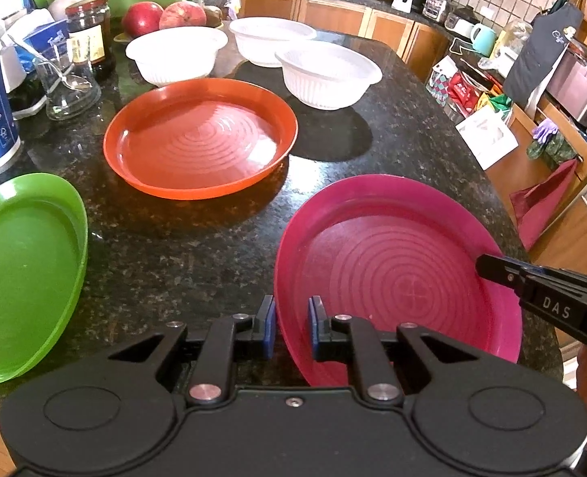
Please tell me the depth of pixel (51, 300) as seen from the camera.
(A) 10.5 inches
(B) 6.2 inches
(B)
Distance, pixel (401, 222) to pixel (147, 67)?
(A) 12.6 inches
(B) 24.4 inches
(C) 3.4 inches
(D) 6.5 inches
(A)
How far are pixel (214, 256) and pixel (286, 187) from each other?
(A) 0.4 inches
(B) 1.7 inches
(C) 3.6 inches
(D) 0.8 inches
(C)
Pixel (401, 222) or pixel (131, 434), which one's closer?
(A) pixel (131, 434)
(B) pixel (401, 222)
(A)
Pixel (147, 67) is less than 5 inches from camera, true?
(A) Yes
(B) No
(B)
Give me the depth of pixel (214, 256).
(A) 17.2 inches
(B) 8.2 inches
(B)
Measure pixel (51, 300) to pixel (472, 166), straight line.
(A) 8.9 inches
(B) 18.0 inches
(B)
